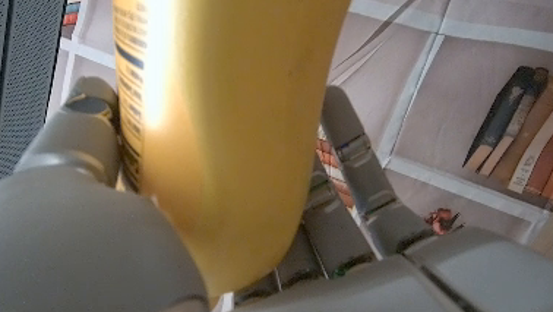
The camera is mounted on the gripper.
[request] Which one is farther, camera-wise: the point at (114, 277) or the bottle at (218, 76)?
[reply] bottle at (218, 76)
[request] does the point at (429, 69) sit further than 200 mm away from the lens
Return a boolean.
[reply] true
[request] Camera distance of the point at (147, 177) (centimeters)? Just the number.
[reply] 8.4
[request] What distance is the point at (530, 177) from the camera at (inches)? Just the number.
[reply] 16.2
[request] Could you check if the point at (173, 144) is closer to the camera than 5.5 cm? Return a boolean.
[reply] false
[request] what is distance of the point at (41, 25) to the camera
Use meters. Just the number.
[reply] 1.237
